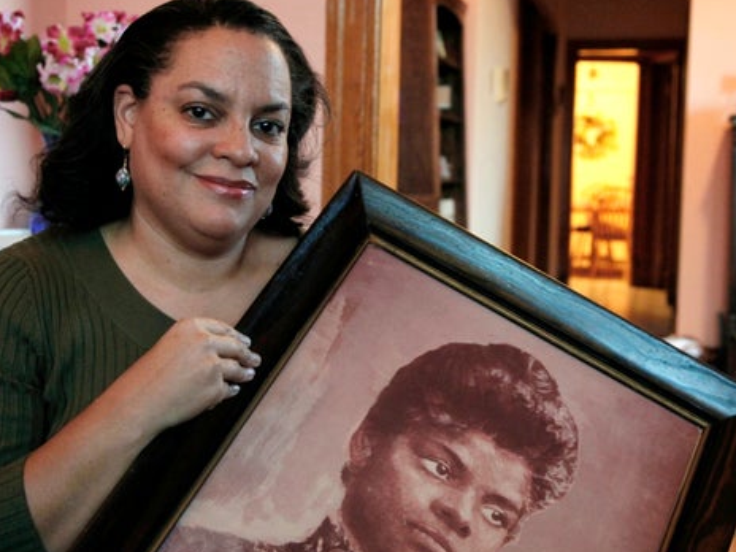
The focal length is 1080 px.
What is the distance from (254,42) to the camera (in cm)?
115

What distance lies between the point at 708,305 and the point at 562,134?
344cm

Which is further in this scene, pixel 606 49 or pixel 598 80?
pixel 598 80

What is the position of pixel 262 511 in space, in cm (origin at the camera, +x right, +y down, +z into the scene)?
(-9, 20, 91)

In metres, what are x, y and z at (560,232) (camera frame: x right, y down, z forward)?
(1.66, -0.38, 9.28)

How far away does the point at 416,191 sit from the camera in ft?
15.8

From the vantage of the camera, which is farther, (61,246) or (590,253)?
(590,253)

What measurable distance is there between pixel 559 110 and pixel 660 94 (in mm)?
1469

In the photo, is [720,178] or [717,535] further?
[720,178]

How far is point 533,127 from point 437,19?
9.71ft

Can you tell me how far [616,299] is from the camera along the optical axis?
10.5 m

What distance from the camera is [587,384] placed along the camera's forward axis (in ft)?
3.22

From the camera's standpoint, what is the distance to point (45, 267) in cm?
117

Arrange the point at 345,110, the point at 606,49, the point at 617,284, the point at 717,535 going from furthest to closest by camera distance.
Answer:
the point at 617,284
the point at 606,49
the point at 345,110
the point at 717,535

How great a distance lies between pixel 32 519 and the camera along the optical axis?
38.5 inches

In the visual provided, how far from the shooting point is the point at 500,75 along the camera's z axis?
656cm

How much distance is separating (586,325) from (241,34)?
18.7 inches

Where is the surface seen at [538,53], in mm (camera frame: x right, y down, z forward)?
(1238, -1615, 7870)

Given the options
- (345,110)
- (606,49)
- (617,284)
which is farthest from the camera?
(617,284)

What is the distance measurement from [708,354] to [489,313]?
5495mm

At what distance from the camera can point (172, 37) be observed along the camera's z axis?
45.7 inches

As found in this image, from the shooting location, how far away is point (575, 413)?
38.2 inches

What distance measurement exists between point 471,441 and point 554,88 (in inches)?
318
